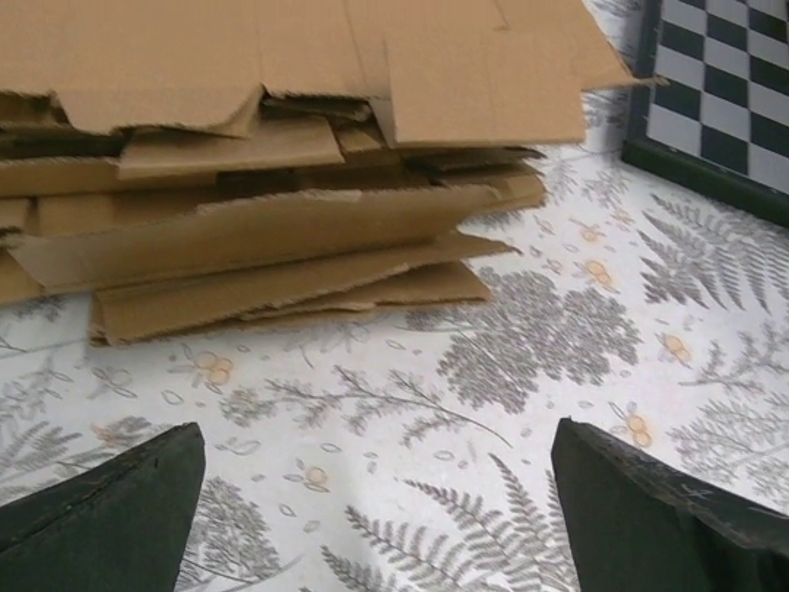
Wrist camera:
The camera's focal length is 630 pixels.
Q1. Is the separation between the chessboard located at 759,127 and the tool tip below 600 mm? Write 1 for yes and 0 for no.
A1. 1

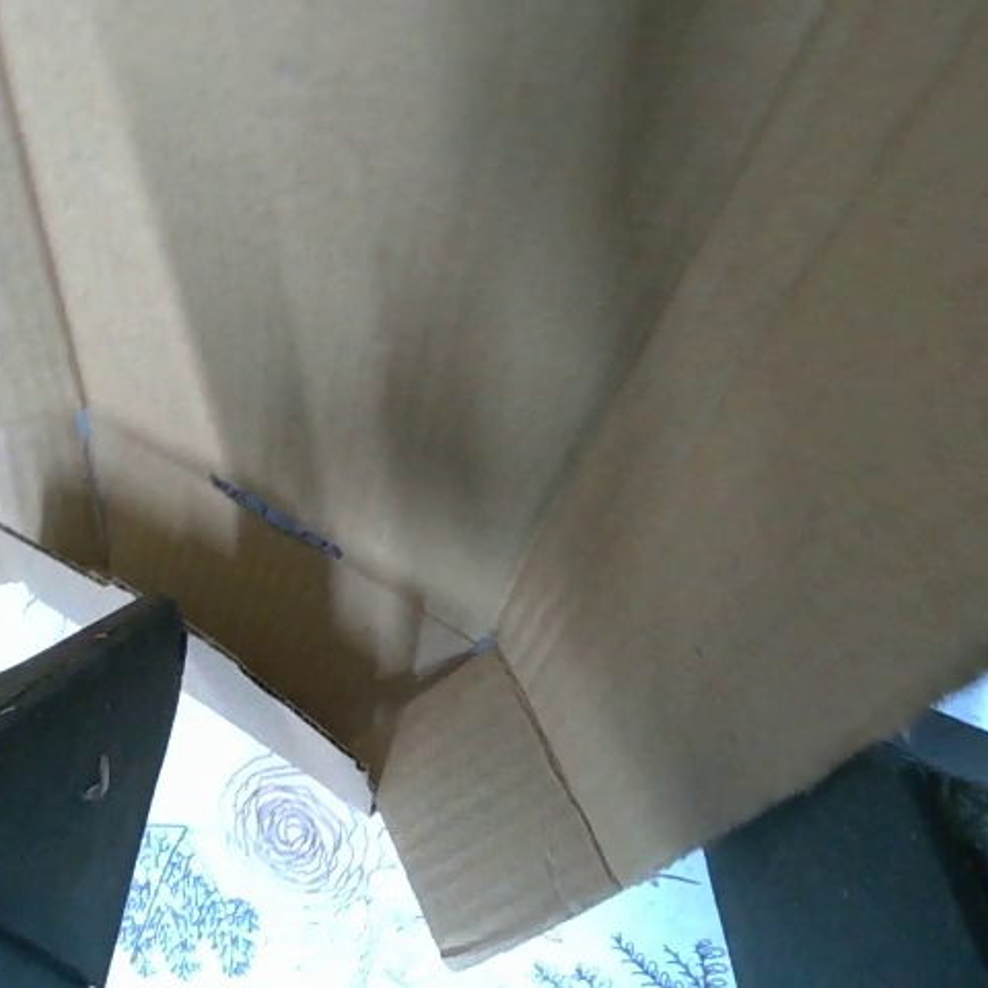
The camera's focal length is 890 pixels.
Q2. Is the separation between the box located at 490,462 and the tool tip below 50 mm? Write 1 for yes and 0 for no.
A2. 1

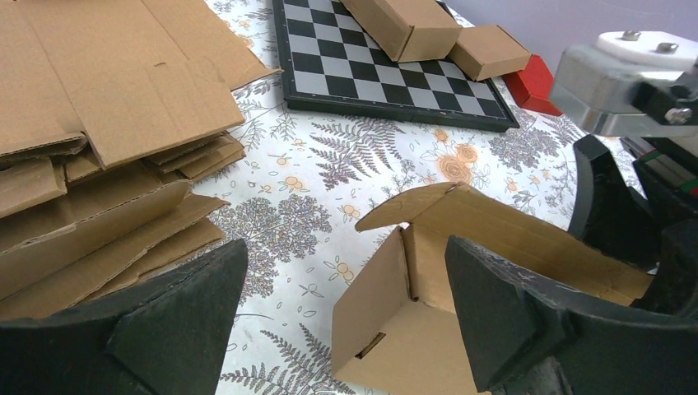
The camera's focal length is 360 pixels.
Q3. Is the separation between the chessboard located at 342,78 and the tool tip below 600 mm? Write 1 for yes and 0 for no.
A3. 1

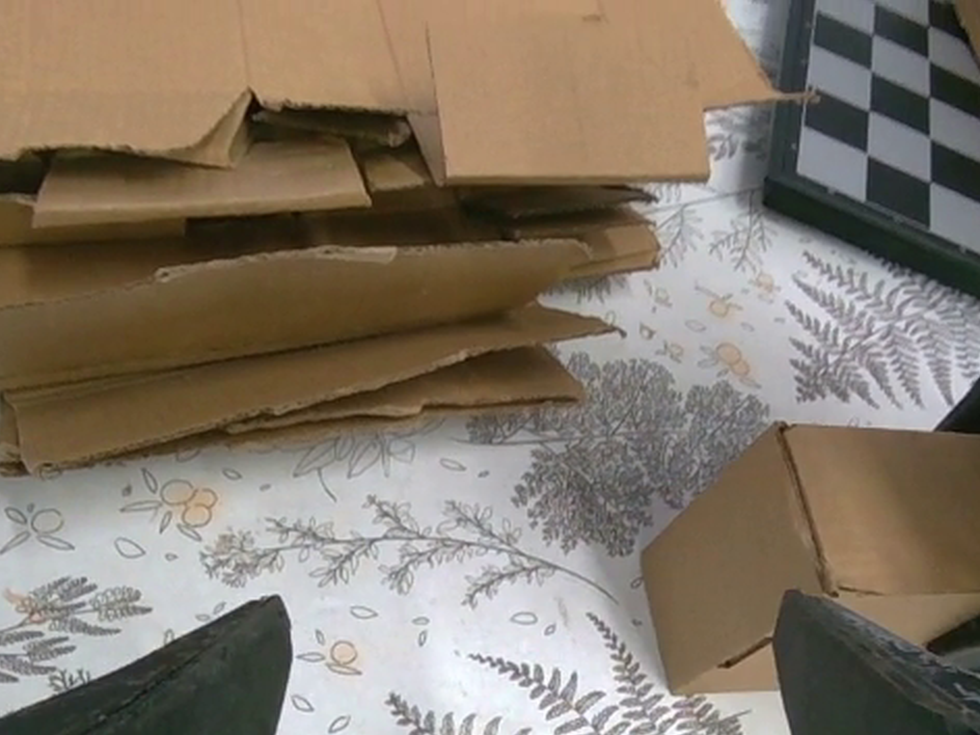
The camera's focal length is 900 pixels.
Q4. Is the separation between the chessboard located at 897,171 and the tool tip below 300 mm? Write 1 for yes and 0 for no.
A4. 0

